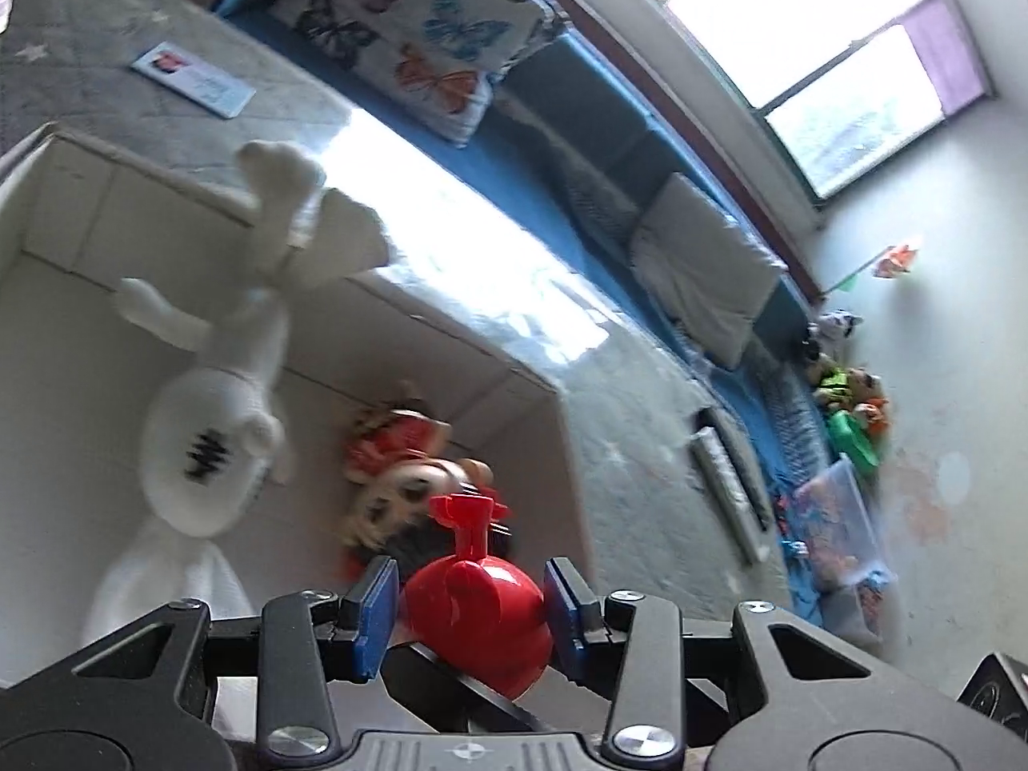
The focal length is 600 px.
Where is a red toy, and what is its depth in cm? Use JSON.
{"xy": [474, 607], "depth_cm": 14.1}
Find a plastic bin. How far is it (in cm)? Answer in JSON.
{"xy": [842, 542], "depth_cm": 163.5}
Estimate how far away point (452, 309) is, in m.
0.41
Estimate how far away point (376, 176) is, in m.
0.43
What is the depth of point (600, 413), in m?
0.49
